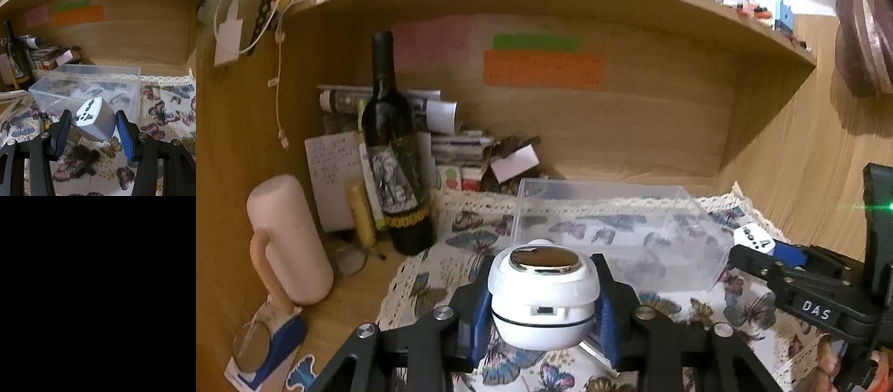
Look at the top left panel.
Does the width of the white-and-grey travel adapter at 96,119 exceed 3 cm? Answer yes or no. yes
